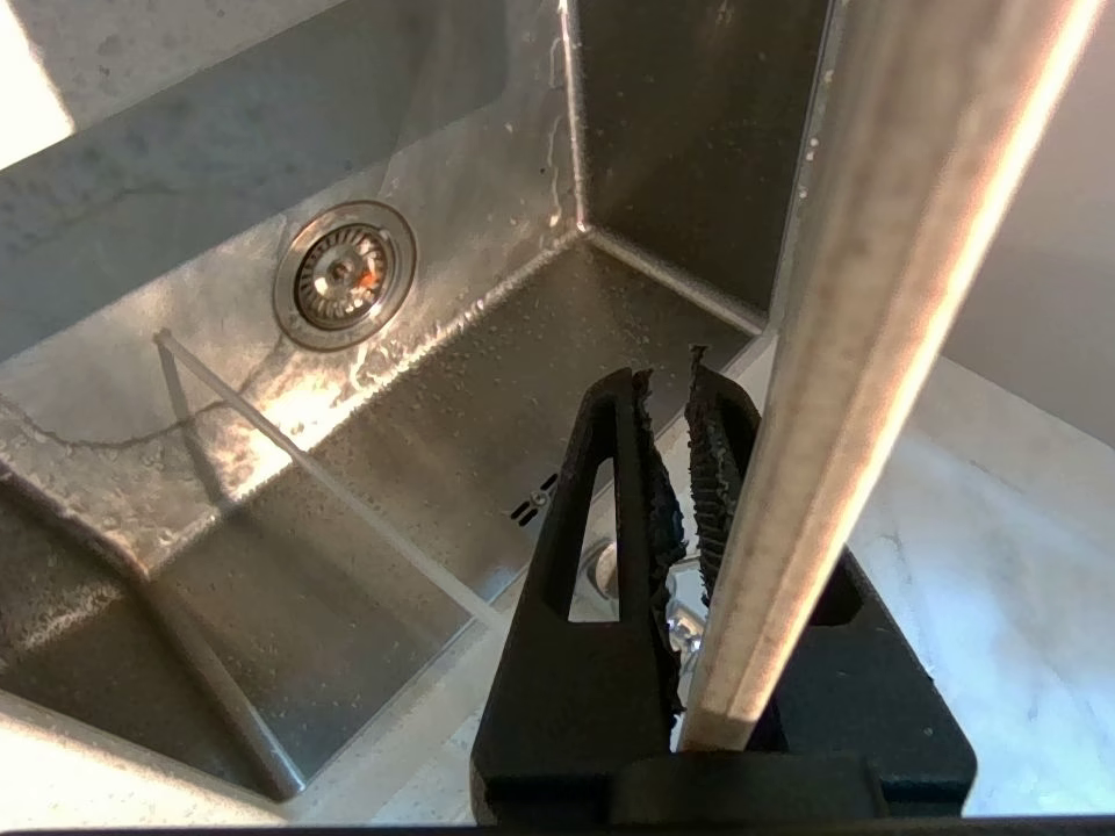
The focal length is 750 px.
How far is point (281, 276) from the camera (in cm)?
49.2
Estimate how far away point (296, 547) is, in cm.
53.7
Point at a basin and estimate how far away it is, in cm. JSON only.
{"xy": [107, 559], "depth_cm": 49.0}
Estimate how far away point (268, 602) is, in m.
0.52
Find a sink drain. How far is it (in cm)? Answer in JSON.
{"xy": [344, 274], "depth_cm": 53.0}
